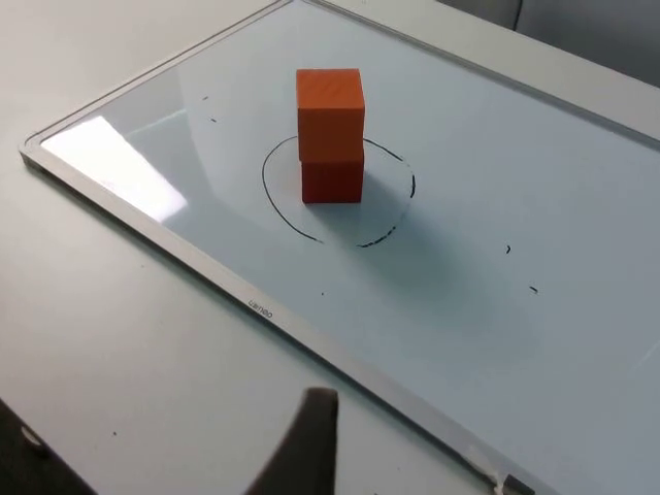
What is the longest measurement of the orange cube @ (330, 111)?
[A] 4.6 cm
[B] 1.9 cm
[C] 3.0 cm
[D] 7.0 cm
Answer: D
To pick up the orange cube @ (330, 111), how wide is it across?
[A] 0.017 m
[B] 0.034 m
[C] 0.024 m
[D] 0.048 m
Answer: D
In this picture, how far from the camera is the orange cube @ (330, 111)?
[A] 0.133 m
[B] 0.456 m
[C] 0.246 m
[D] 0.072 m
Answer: B
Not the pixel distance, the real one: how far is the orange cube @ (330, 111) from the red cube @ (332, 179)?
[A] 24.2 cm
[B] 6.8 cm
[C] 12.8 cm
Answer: B
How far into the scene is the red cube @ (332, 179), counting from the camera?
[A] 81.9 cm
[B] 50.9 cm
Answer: B
